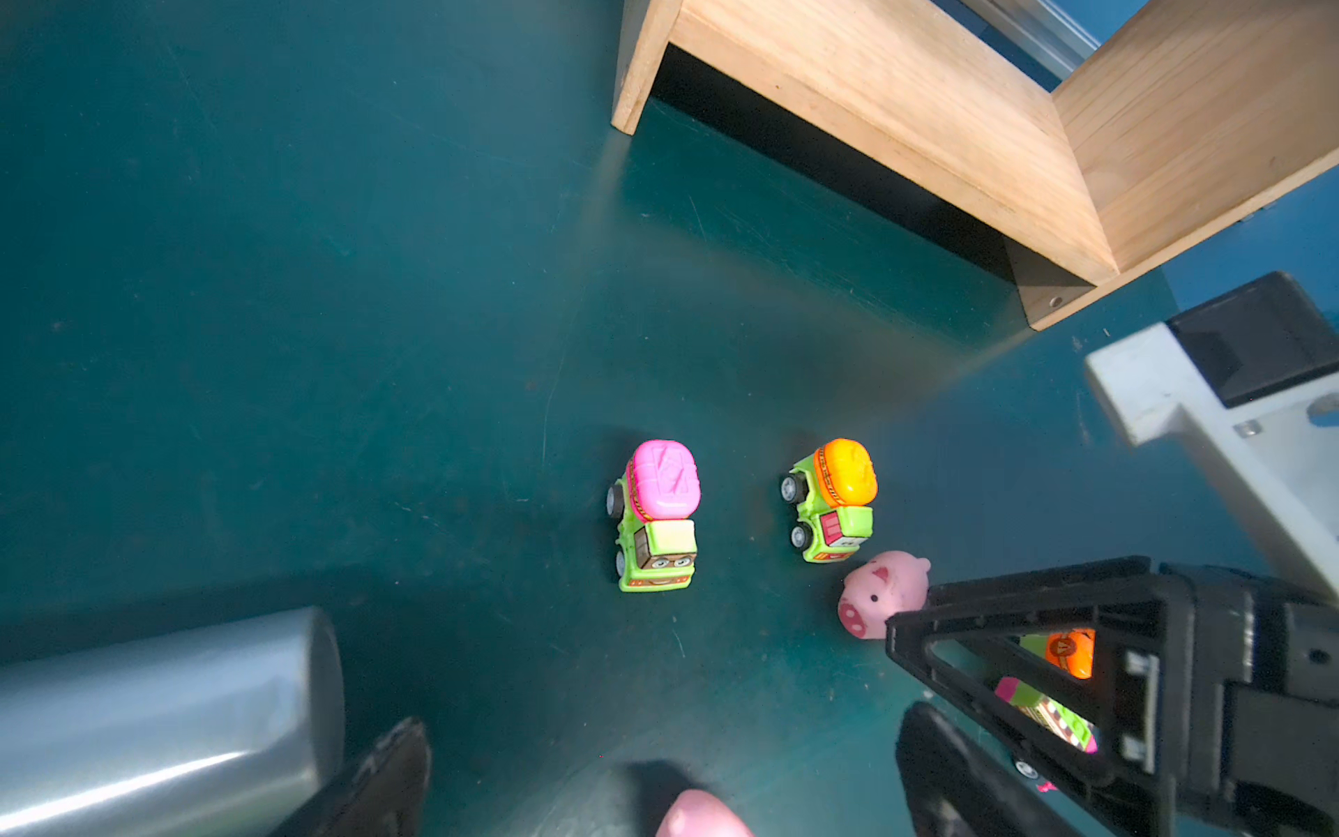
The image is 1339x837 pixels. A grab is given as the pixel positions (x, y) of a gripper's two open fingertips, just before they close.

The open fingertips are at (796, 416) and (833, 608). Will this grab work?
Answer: Yes

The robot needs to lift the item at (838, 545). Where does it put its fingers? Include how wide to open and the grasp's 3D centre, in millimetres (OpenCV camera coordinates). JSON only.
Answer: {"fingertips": [[776, 434], [864, 587]], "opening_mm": 81, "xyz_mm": [79, 21, 231]}

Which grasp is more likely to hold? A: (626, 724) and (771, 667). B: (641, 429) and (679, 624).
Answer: B

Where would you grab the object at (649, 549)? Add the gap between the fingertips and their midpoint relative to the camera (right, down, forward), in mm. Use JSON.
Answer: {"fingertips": [[593, 529], [699, 518]], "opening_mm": 48, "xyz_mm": [-4, 23, 191]}

